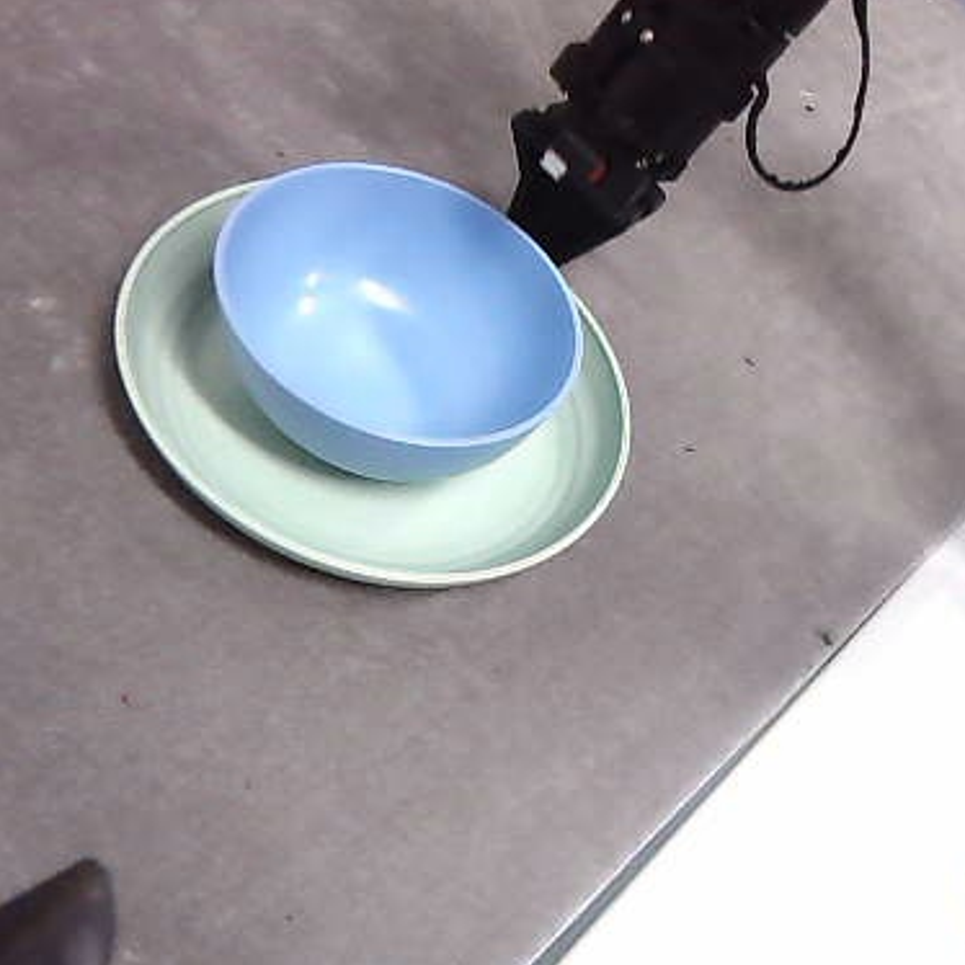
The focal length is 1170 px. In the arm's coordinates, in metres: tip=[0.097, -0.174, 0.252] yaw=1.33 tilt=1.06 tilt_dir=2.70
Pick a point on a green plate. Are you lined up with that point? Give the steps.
Green plate: at (483, 525)
Where the gripper would land if it went straight down: below the picture
Offset right in the picture ≈ 0.046 m
Offset up in the picture ≈ 0.252 m
Picture right, in the arm's axes = (cos(yaw), sin(yaw)) = (cos(1.33), sin(1.33)) = (0.238, 0.971)
Picture up, in the arm's axes = (-sin(yaw), cos(yaw)) = (-0.971, 0.238)
Move = offset right × picture right + offset up × picture up = 0.046 × (0.238, 0.971) + 0.252 × (-0.971, 0.238) = (-0.234, 0.105) m
Target = tip + move = (0.097, -0.174) + (-0.234, 0.105) = (-0.137, -0.069) m
Distance to move = √((-0.234)² + 0.105²) = 0.256 m
Lined up (within 0.02 m)? 0.256 ≥ 0.02, so no
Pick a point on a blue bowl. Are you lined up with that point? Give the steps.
Blue bowl: at (408, 334)
Where the gripper would land if it went straight down: below the picture
Offset right in the picture ≈ 0.007 m
Offset up in the picture ≈ 0.339 m
Picture right, in the arm's axes = (cos(yaw), sin(yaw)) = (cos(1.33), sin(1.33)) = (0.238, 0.971)
Picture up, in the arm's axes = (-sin(yaw), cos(yaw)) = (-0.971, 0.238)
Move = offset right × picture right + offset up × picture up = 0.007 × (0.238, 0.971) + 0.339 × (-0.971, 0.238) = (-0.328, 0.087) m
Target = tip + move = (0.097, -0.174) + (-0.328, 0.087) = (-0.231, -0.087) m
Distance to move = √((-0.328)² + 0.087²) = 0.339 m
Lined up (within 0.02 m)? 0.339 ≥ 0.02, so no
